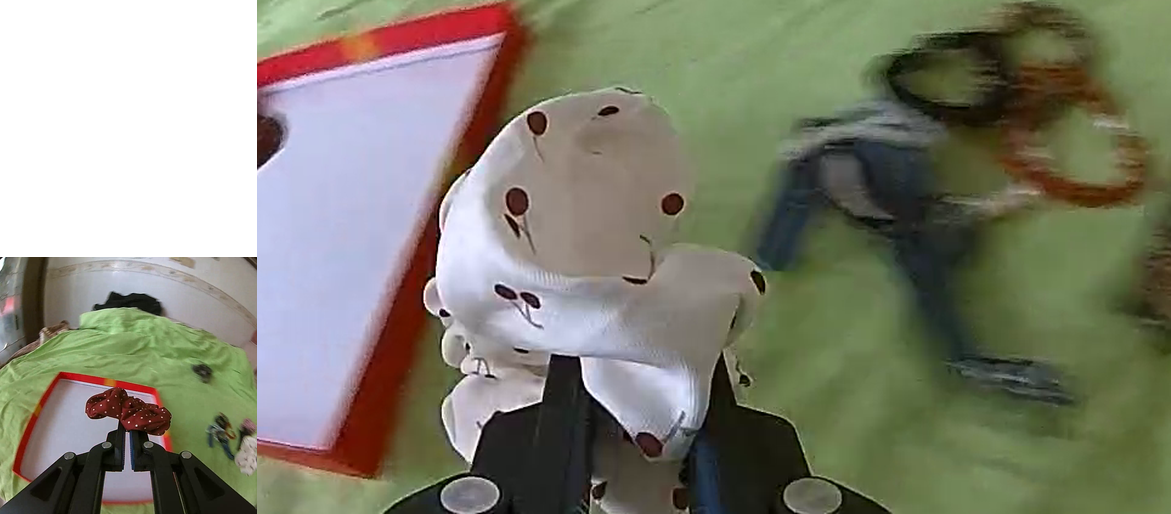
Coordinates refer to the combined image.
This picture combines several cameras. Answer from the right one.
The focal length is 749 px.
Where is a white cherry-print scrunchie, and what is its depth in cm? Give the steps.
Location: (580, 241)
Edge pixels: (438, 242), (732, 345)
Apparent size = sqrt((732 - 438)**2 + (345 - 242)**2) = 312 px
True size ~ 5.1 cm
Distance from the camera = focal length * true size / apparent size = 749 * 5.1 / 312 = 12.2 cm
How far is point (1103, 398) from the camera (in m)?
0.183
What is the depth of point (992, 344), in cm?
21.3
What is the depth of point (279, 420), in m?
0.304
